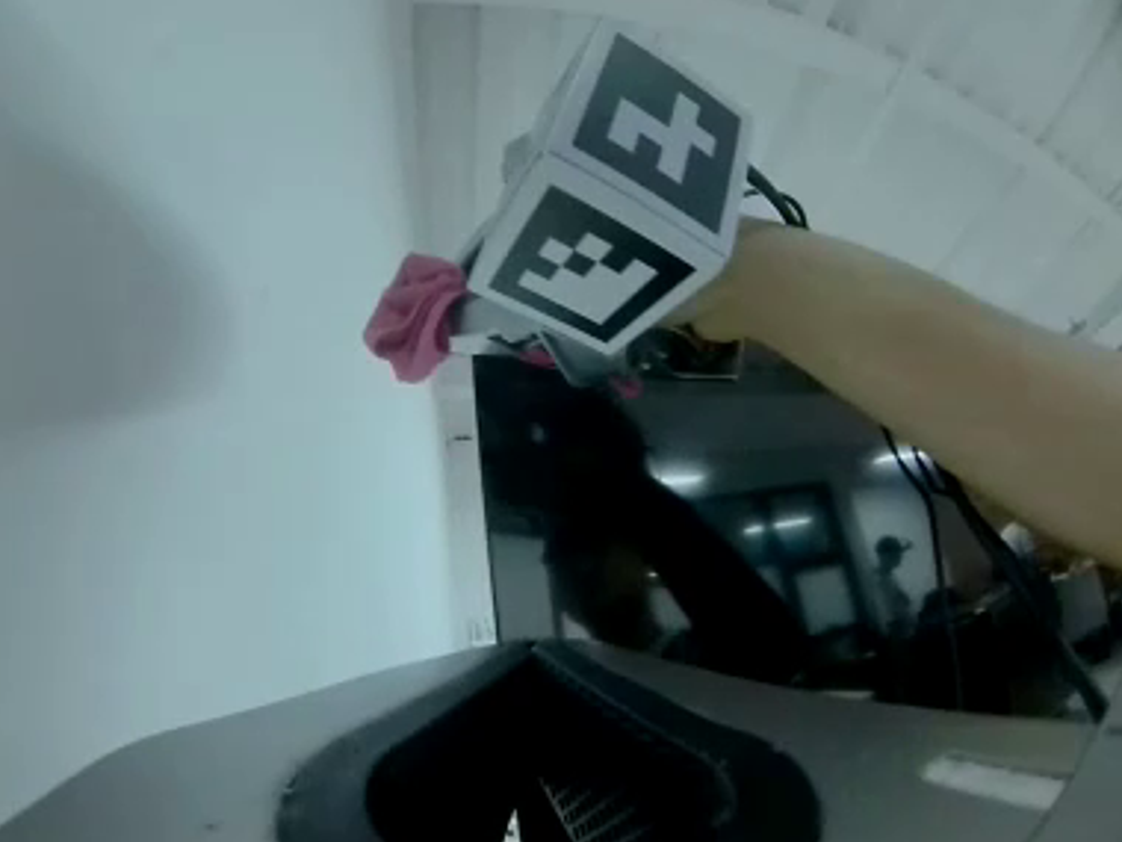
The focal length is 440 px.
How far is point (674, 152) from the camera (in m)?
0.111
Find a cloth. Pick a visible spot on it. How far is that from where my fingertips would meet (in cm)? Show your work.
Where the fingertips would meet: pixel (547, 606), depth ≈ 11.0 cm
Cloth: pixel (405, 332), depth ≈ 24.6 cm
Forward = object depth - fingertip depth = 24.6 - 11.0 = 13.6 cm
Right of the fingertips ≈ -7.1 cm
Down from the fingertips ≈ -9.3 cm
Distance = sqrt(forward^2 + right^2 + down^2) = sqrt(13.6^2 + (-7.1)^2 + (-9.3)^2) = 17.9 cm
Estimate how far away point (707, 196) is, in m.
0.115
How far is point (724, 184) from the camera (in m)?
0.117
